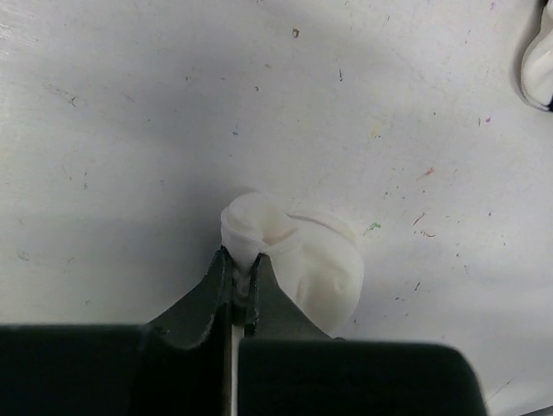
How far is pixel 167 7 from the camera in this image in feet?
0.369

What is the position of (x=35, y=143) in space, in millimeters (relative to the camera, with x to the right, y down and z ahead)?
(-72, -19, 111)

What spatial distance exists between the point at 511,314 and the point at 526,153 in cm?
16.0

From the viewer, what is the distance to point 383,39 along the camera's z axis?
152 mm

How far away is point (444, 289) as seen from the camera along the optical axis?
10.04 inches

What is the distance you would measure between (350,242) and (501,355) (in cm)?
26.2

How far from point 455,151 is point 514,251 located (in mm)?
124

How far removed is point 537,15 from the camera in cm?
18.4

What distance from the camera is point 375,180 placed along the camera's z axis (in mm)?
183

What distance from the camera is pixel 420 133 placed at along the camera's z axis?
18.3 cm

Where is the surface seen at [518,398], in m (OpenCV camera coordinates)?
(0.275, 0.217, 0.436)

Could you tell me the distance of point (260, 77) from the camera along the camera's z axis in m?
0.135

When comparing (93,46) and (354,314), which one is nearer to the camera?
(93,46)

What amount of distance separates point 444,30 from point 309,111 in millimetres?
70

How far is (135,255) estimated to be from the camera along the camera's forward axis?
14.2 cm

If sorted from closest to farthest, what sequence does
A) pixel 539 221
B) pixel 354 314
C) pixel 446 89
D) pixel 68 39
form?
1. pixel 68 39
2. pixel 446 89
3. pixel 354 314
4. pixel 539 221

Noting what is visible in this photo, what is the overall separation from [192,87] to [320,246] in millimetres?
89

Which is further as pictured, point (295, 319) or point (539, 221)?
point (539, 221)

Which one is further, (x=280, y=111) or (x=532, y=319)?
(x=532, y=319)

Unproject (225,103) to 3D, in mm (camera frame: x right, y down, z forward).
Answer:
(-18, -36, 133)

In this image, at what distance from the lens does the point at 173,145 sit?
13.1 cm

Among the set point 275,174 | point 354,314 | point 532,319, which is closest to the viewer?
point 275,174
